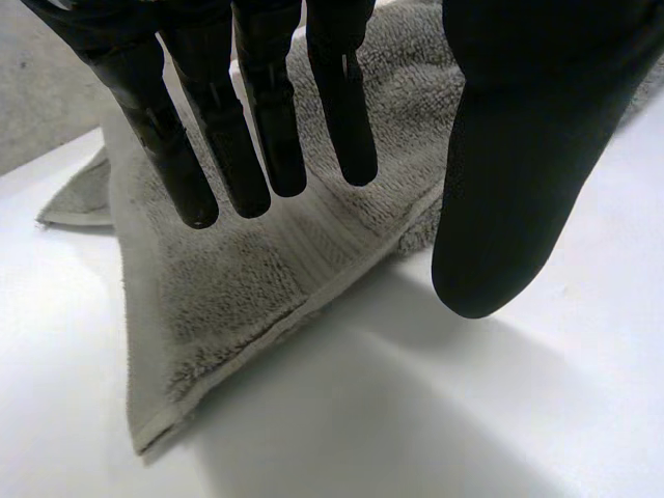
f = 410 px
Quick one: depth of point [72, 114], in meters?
0.553 meters
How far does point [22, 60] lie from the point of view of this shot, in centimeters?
50.5 centimeters
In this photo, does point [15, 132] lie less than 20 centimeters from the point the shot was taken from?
nope
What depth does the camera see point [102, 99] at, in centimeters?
56.6 centimeters
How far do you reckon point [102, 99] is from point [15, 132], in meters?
0.115 meters
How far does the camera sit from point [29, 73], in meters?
0.513 meters
